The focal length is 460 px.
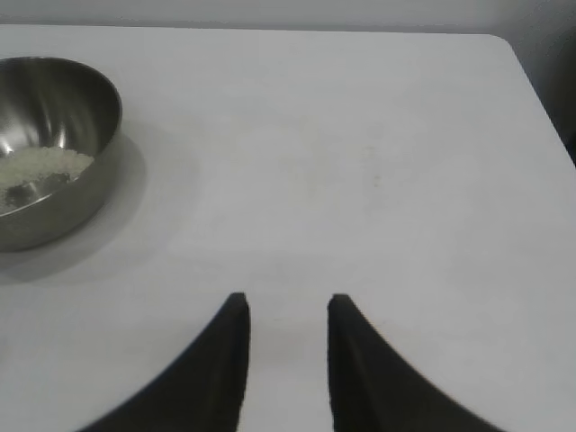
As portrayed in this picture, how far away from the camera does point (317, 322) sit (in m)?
0.338

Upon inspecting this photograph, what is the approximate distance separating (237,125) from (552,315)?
0.320 metres

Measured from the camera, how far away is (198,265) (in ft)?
1.196

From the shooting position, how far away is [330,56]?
0.547 metres

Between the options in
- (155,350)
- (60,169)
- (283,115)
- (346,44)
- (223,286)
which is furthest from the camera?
(346,44)

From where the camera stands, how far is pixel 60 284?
1.166 feet

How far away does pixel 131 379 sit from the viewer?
0.313 metres

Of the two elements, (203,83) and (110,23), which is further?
(110,23)

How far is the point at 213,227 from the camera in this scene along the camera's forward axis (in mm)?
387

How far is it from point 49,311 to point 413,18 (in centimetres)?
51.4

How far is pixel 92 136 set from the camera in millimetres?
425

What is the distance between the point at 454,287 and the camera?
355mm

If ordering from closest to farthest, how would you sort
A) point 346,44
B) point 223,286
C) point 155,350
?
point 155,350 < point 223,286 < point 346,44

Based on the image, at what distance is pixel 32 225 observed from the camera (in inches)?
12.98

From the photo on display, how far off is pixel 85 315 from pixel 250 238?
13.4 cm

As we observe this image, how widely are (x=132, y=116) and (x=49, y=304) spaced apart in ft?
0.693

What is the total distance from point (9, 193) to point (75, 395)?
193mm

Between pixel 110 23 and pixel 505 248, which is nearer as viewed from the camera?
pixel 505 248

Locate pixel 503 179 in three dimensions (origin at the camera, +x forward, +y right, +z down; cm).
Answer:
(42.1, 19.2, -2.4)

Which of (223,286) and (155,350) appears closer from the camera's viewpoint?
(155,350)

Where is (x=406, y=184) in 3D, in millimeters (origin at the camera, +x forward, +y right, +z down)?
(417, 104, -19)

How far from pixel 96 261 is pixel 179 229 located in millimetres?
68

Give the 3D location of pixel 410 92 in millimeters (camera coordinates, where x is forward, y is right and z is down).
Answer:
(503, 130, -123)
